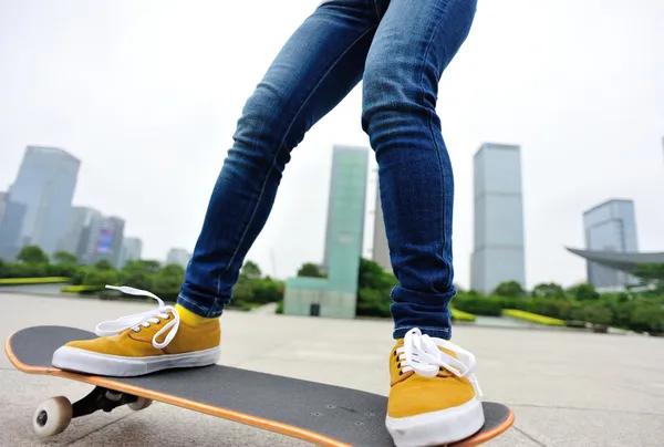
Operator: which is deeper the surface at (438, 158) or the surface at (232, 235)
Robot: the surface at (232, 235)
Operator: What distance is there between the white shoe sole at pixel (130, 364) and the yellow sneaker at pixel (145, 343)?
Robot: 3.6 centimeters
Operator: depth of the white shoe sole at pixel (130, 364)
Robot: 64.0 centimeters
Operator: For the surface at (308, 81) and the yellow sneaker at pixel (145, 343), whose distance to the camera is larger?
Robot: the surface at (308, 81)
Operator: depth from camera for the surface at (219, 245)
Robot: 73.1 centimeters
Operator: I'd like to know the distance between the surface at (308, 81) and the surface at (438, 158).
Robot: 30.6 centimeters
